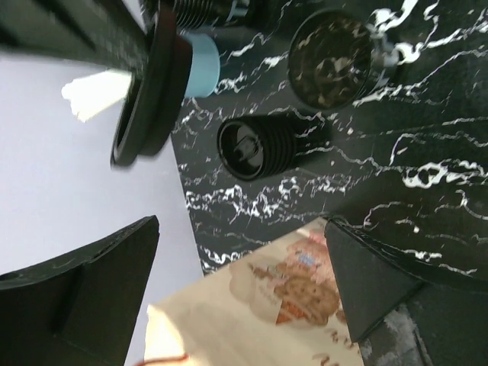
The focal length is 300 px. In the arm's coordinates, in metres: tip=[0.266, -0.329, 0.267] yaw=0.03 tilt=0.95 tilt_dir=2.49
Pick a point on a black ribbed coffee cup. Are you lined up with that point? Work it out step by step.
Black ribbed coffee cup: pixel (256, 145)
Spot straight below the gripper: (419, 154)
Gap right in the image ≈ -0.181 m
Gap up in the image ≈ -0.011 m, ignoring height (the point only appears above the landing spot because of the viewpoint)
Image right, in the arm's axes = (cos(yaw), sin(yaw)) = (cos(0.03), sin(0.03)) = (1.000, 0.030)
Image up, in the arm's axes = (-sin(yaw), cos(yaw)) = (-0.030, 1.000)
Move = gap right × image right + gap up × image up = -0.181 × (1.000, 0.030) + (-0.011) × (-0.030, 1.000) = (-0.181, -0.016) m
Target = tip + move = (0.266, -0.329) + (-0.181, -0.016) = (0.085, -0.345) m
Length of the move = √((-0.181)² + (-0.016)²) = 0.182 m
Lined up (within 0.02 m)? 0.182 ≥ 0.02, so no
